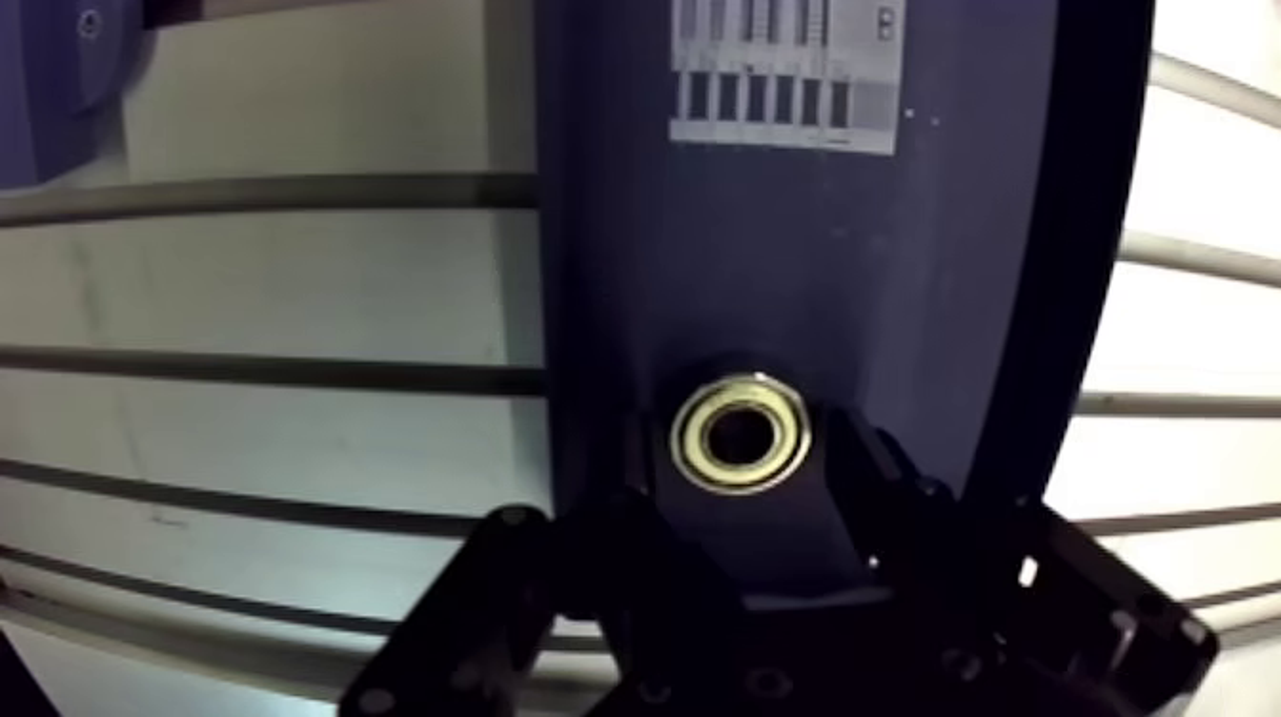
Q1. In a mirrored, selfie-style preview of this shot, which way from the long dark blue block at 820,248 is the housing: left or right?
A1. right

Q2. Which would be the incorrect pick if the instruction was 'take the one on the right in this view', the shiny steel bearing or the housing?
A2. the housing

